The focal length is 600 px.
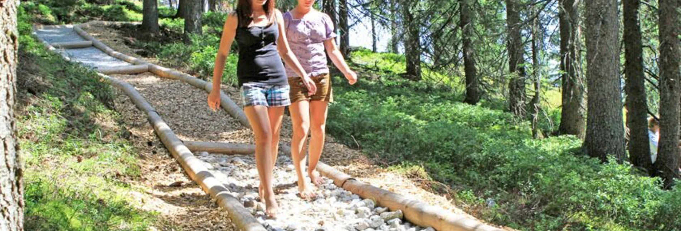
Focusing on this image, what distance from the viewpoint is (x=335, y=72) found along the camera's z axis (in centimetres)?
1620

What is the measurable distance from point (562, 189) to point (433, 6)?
24.0 feet

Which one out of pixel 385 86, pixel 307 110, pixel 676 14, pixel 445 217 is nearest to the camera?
pixel 445 217

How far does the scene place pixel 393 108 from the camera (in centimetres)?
1258

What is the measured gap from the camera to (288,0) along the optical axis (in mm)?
13250

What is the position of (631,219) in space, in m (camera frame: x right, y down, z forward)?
(2.93, 1.05, 6.03)

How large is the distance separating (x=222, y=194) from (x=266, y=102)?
90cm

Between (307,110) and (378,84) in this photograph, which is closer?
(307,110)

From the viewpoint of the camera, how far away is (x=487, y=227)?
4074 mm

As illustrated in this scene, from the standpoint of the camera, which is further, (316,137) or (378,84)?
(378,84)

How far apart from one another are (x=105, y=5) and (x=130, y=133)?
20821 millimetres

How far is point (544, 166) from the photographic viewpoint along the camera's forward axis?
761 centimetres

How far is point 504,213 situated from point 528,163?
6.31ft

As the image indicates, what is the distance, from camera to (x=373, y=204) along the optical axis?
17.0 feet

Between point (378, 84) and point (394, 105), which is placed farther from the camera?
point (378, 84)

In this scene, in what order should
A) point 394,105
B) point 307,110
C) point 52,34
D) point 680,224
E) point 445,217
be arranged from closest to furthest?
point 445,217 < point 307,110 < point 680,224 < point 394,105 < point 52,34

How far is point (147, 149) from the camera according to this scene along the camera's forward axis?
270 inches

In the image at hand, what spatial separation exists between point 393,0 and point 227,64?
4.03m

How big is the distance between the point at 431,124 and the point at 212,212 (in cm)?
574

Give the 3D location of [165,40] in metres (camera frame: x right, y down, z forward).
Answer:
(-5.29, -2.27, 18.12)

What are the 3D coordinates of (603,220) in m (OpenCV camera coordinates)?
(2.51, 1.01, 5.73)

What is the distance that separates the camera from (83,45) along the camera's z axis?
1733 centimetres

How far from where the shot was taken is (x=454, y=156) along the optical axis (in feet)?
26.6
